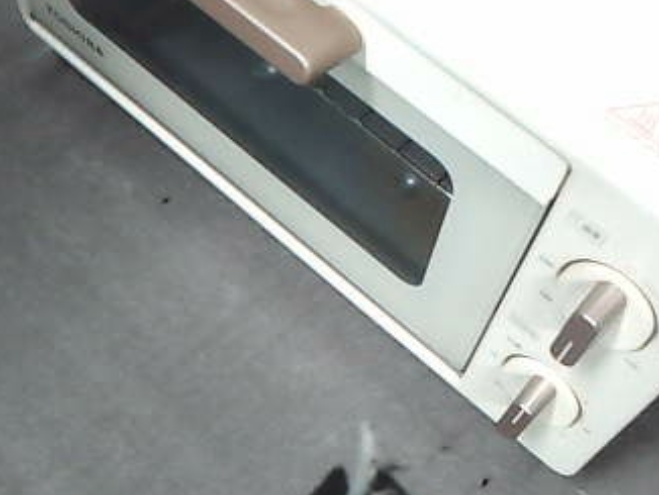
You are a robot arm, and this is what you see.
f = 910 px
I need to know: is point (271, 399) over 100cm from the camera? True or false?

false

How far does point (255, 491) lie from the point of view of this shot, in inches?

~15.9in

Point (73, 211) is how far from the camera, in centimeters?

~47.0cm

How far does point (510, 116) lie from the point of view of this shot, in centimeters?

~27.3cm

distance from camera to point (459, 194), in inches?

~12.5in

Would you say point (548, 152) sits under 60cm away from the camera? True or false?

true

